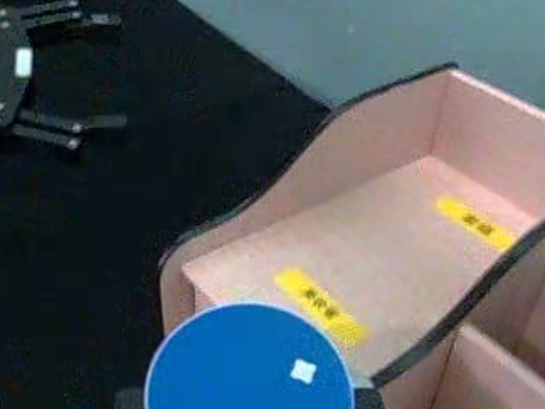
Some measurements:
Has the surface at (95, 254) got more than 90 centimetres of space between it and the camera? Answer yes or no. No.
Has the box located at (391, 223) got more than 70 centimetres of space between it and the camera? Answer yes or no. No.
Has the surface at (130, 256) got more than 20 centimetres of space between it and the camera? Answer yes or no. Yes.
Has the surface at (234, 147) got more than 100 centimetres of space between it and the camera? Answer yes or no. No.
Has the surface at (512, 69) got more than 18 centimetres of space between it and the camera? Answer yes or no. Yes.
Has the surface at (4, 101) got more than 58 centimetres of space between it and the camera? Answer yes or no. No.
